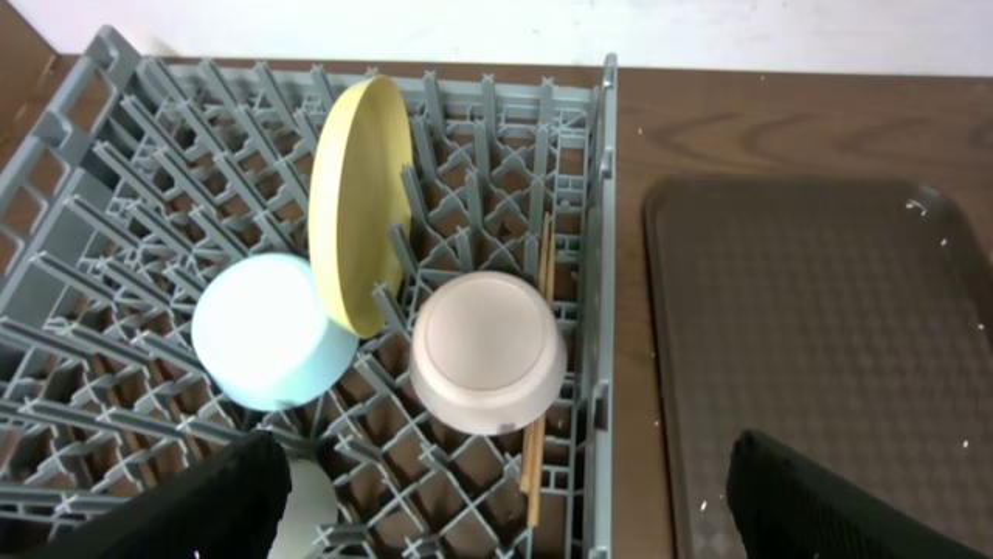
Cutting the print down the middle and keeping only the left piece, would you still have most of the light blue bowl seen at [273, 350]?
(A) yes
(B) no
(A)
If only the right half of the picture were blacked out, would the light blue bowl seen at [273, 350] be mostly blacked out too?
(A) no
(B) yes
(A)
